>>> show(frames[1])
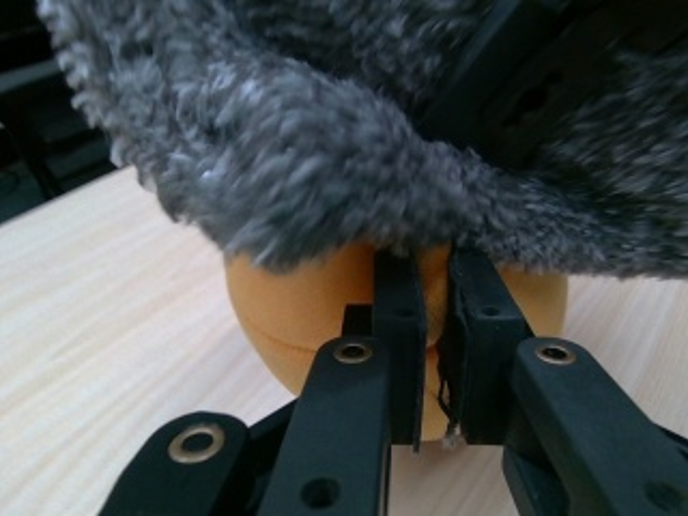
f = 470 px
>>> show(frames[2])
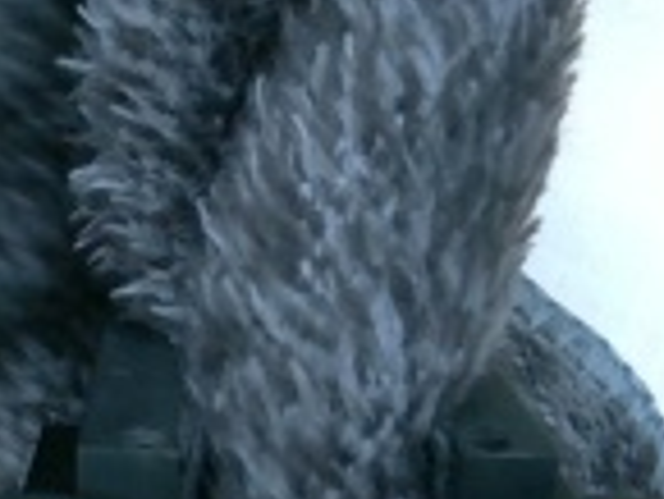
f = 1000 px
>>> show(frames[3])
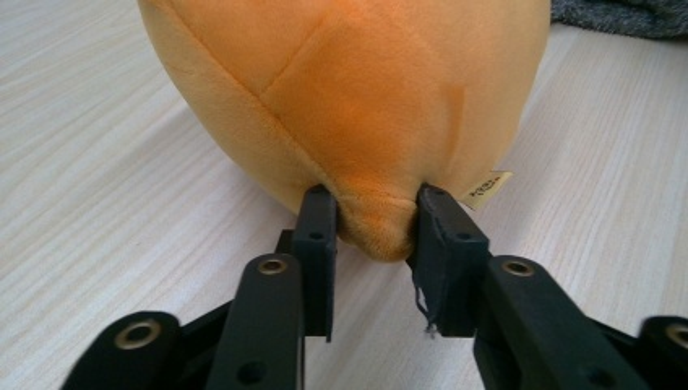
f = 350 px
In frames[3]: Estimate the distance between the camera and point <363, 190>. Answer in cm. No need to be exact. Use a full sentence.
Seen from the camera, point <363, 190> lies at a depth of 9 centimeters.

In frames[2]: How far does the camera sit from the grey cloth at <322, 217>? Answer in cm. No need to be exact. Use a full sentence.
The depth of the grey cloth at <322, 217> is 8 centimeters.

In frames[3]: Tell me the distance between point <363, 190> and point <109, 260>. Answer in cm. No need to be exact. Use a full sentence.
Measured point to point, point <363, 190> and point <109, 260> are 12 centimeters apart.

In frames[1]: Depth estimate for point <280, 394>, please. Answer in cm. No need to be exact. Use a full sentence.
The depth of point <280, 394> is 22 centimeters.

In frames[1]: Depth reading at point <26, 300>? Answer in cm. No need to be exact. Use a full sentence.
The photo places point <26, 300> at a depth of 30 centimeters.

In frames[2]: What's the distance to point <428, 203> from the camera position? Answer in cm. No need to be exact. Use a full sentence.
Relative to the camera, point <428, 203> sits at a depth of 8 centimeters.

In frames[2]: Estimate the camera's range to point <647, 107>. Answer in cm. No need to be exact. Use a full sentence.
Point <647, 107> appears at a camera distance of 20 centimeters.

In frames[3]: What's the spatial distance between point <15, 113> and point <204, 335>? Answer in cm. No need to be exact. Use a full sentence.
The actual distance between point <15, 113> and point <204, 335> is close to 20 centimeters.

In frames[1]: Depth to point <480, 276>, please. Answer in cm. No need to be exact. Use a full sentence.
The depth at point <480, 276> is 9 centimeters.

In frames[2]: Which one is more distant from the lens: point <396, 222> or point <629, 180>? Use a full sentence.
Looking at point <396, 222> and point <629, 180>, the one further back is point <629, 180>.

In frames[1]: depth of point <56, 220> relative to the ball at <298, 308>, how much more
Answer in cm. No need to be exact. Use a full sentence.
Seen from the camera, point <56, 220> lies further off than the ball at <298, 308> by about 26 centimeters.

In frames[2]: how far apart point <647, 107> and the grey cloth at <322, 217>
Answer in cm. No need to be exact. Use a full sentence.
The distance of point <647, 107> from the grey cloth at <322, 217> is about 13 centimeters.

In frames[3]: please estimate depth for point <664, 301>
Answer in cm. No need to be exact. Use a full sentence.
Looking through the camera, point <664, 301> is about 14 centimeters away.

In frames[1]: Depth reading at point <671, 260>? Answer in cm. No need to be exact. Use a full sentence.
The depth at point <671, 260> is 9 centimeters.

